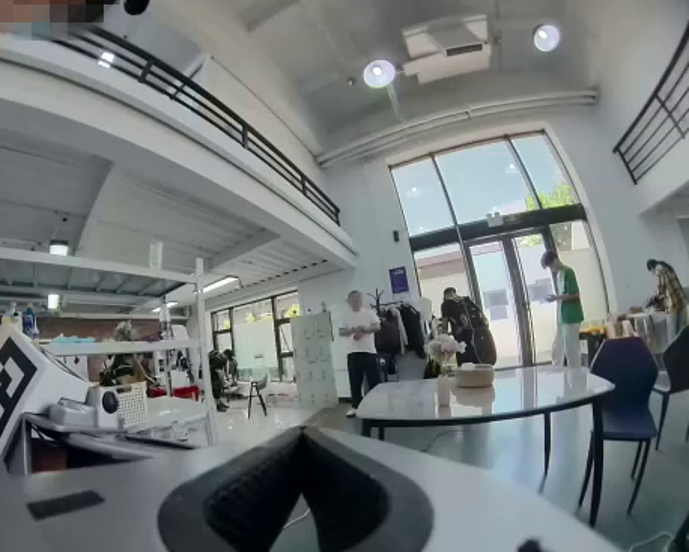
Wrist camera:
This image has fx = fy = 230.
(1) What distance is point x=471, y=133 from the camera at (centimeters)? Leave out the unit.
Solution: 417.9
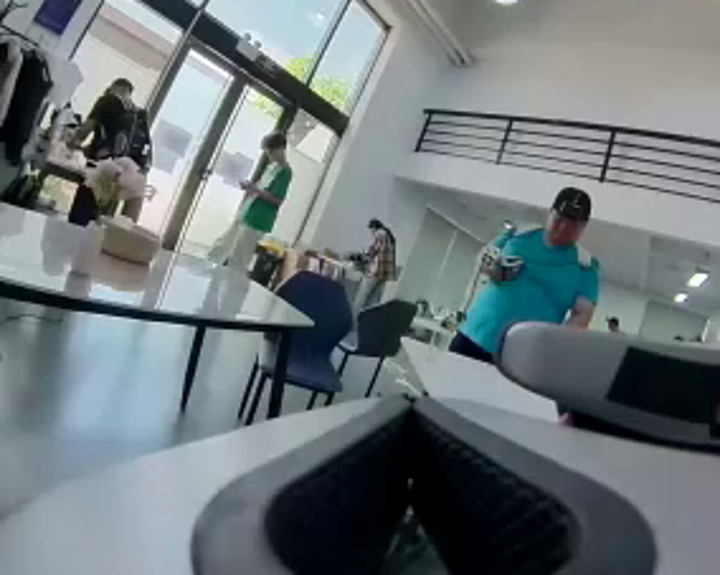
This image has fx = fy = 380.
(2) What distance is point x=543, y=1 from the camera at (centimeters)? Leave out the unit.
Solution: 477.9
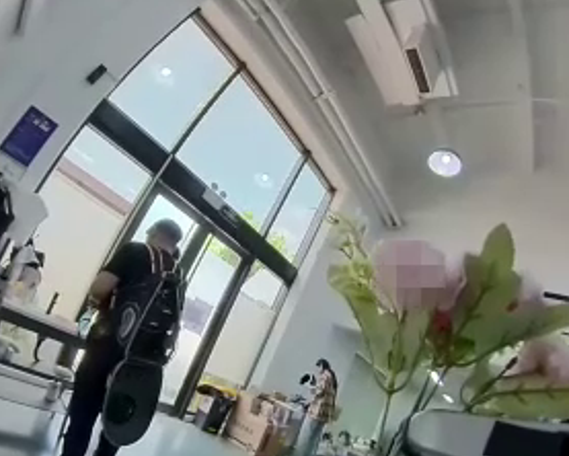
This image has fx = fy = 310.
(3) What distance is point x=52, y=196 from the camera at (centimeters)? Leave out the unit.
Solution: 282.8
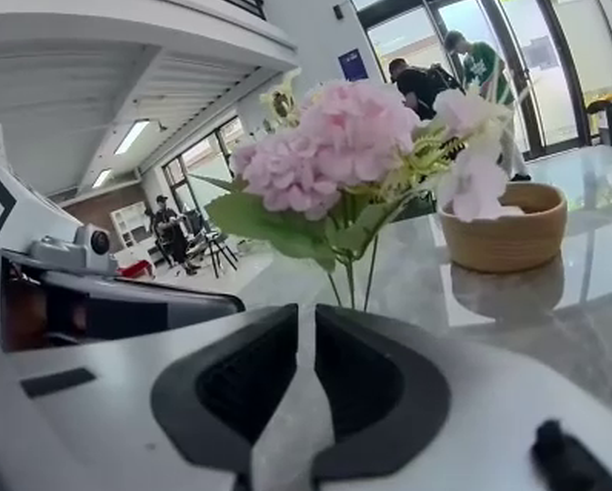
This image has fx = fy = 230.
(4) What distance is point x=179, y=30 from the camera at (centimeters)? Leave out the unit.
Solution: 123.1
